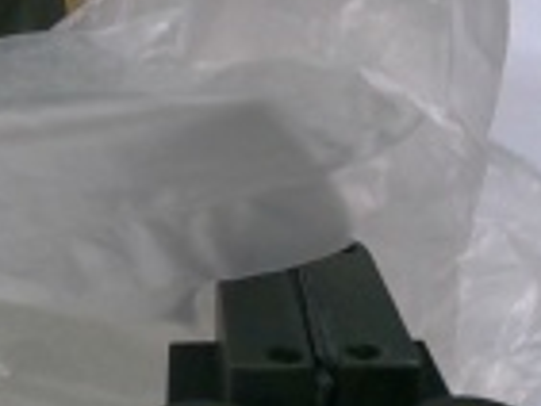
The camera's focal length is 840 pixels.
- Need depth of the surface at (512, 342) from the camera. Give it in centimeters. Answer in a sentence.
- In this image, the depth of the surface at (512, 342) is roughly 18.7 cm.
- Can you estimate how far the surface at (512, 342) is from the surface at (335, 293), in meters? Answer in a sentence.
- As the crow flies, the surface at (335, 293) to the surface at (512, 342) is 0.105 m.
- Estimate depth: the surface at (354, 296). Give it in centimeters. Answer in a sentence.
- The camera is separated from the surface at (354, 296) by 9.4 cm.
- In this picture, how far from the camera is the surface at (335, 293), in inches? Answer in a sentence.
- The distance from the camera to the surface at (335, 293) is 3.7 in.
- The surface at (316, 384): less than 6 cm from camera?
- No.
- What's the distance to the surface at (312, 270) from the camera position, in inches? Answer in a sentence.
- Looking through the camera, the surface at (312, 270) is about 4.2 in away.
